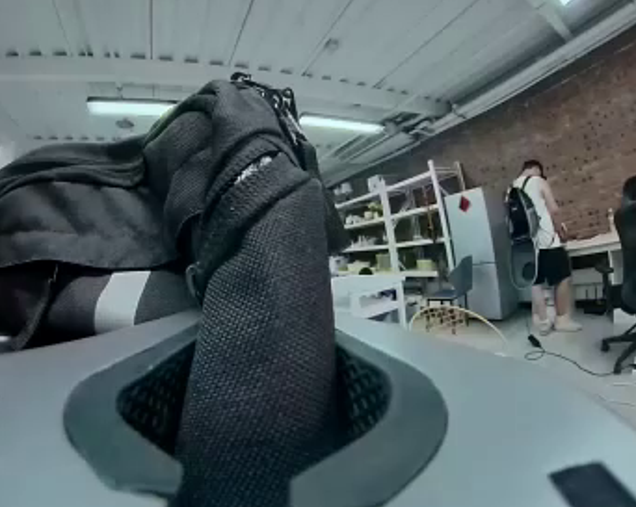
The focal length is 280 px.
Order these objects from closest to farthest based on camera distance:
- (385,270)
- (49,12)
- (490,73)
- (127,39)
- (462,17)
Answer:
(49,12) < (127,39) < (462,17) < (490,73) < (385,270)

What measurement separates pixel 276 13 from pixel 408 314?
3.860m

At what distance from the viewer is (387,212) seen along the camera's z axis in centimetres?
432.2

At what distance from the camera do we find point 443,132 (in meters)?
3.882

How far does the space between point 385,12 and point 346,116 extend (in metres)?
1.716

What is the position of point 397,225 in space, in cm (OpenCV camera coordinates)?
(133.0, -43.5, 476.1)

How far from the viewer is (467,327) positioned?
3.218m

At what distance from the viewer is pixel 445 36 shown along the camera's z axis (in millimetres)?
2158

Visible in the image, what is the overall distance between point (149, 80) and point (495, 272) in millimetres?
4093

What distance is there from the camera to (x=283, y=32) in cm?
184.7

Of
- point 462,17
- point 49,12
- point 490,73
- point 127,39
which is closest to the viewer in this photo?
point 49,12

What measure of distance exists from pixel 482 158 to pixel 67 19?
478.1 centimetres

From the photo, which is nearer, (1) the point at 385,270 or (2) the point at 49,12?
(2) the point at 49,12

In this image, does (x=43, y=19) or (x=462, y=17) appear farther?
(x=462, y=17)

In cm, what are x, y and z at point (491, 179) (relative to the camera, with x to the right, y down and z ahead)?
(233.9, -85.9, 347.0)

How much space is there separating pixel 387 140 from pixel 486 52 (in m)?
1.951

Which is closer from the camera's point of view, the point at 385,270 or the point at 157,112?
the point at 157,112

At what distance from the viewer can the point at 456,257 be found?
350.8 cm

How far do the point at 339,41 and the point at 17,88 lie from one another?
341.7cm

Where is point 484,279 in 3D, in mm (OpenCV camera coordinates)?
(1951, 373, 3264)

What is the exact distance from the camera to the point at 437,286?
403.1 cm

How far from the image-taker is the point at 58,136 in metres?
2.657

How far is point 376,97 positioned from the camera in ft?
10.045
